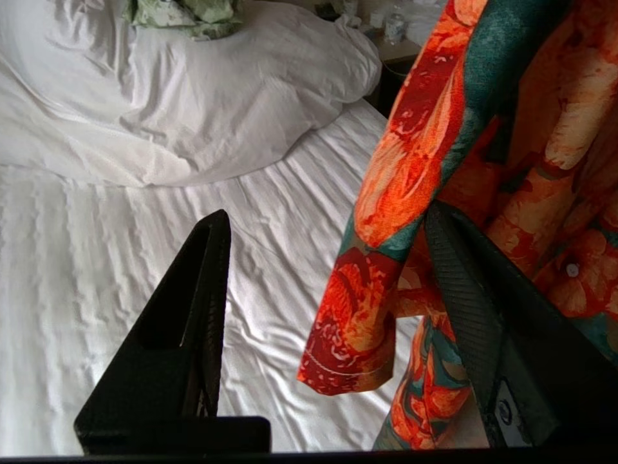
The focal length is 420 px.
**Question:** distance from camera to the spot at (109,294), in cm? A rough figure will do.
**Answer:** About 71 cm from the camera.

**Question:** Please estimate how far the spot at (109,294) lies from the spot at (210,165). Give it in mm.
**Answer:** ~346 mm

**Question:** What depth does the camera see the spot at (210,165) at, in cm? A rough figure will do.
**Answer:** Its depth is about 90 cm.

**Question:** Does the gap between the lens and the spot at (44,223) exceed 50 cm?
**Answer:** Yes.

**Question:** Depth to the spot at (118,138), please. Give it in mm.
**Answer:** 856 mm from the camera.

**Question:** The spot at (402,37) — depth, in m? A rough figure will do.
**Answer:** The camera is 1.73 m from the spot at (402,37).

